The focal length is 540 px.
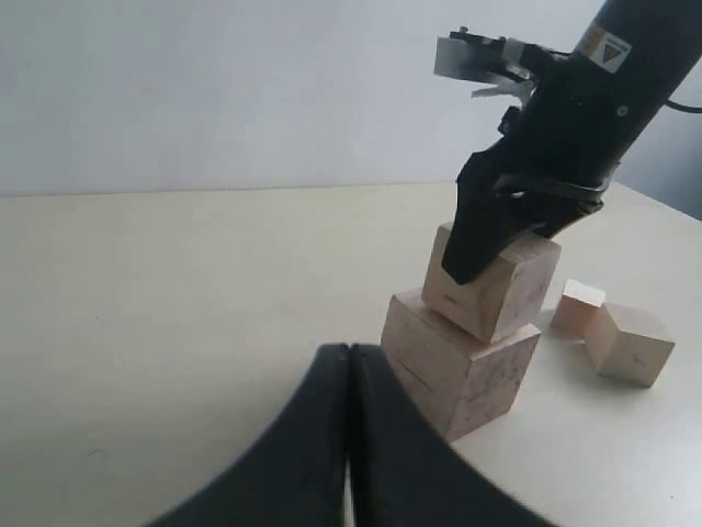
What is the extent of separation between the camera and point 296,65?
699mm

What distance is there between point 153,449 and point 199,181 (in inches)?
17.16

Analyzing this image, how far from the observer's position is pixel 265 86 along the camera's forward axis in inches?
27.38

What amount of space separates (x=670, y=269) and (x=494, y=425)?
0.462m

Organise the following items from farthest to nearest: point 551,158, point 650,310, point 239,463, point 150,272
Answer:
point 650,310 > point 150,272 > point 551,158 > point 239,463

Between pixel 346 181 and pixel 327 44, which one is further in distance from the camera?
pixel 346 181

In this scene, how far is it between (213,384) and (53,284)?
19.3 cm

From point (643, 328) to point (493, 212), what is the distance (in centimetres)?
24.7

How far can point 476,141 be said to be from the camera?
0.903m

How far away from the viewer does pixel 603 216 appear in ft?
2.881

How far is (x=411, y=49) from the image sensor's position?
762 millimetres

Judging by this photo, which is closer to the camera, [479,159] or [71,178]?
[479,159]

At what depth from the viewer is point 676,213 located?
954mm

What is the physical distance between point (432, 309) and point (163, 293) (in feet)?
0.830

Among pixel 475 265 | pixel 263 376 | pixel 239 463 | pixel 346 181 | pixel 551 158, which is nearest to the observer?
pixel 239 463

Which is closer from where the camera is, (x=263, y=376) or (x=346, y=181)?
(x=263, y=376)

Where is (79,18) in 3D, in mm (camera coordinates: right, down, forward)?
(-282, -231, 572)

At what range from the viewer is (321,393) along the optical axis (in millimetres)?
92

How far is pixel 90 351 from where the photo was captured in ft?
1.361

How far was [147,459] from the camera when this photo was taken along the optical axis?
13.25 inches

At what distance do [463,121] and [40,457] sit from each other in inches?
28.67

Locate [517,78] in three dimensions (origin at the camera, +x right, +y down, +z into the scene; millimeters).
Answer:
(101, -97, 328)

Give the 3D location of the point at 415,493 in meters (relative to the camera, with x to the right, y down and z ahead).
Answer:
(0.008, 0.030, 0.065)
